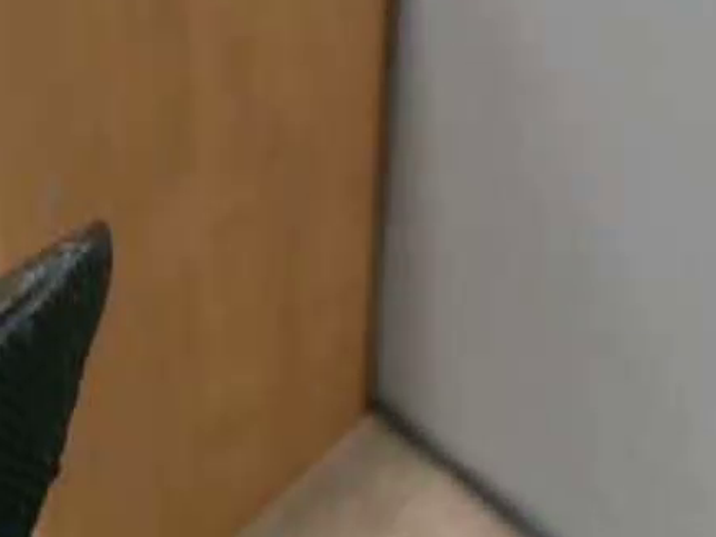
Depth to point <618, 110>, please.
roughly 53.3 cm
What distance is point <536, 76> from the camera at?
roughly 56.6 cm
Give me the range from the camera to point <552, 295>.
roughly 62.0 cm
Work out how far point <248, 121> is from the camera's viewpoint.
roughly 54.7 cm
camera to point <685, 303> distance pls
roughly 54.9 cm
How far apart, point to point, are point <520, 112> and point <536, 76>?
roughly 2.6 cm
